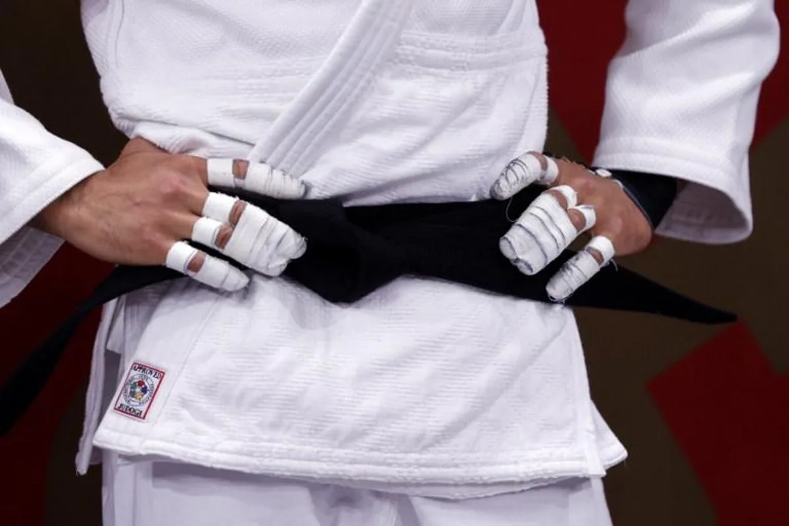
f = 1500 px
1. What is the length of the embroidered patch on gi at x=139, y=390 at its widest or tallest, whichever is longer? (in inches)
1.7 inches
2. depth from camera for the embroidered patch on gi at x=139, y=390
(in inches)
44.7 inches
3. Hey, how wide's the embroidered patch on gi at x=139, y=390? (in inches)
1.0 inches
